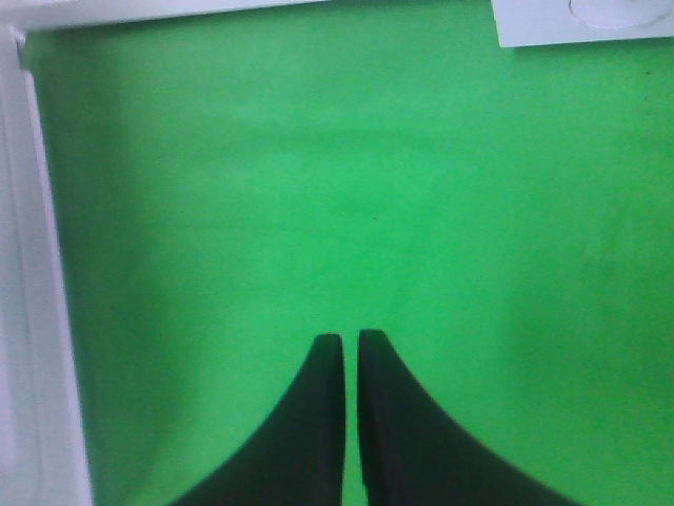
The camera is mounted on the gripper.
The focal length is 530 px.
**Along the viewing direction, how far away is the surface at column 130, row 194, in mm? Digits only.**
314

**Along the viewing direction, how far away is the surface at column 192, row 85, in mm? Digits only.**
314

**Along the viewing direction, how far away is the surface at column 508, row 299, in mm? Digits only.**
227

**Along the viewing direction, how far away is the surface at column 284, row 198, in mm? Digits only.**
278

**Along the viewing direction, how far away is the surface at column 580, row 203, in mm? Digits only.**
224

**Along the viewing direction, how far away is the surface at column 105, row 469, in mm? Digits only.**
288

**What is the distance between the camera and the surface at column 133, row 178, in mm? Digits only.**
316

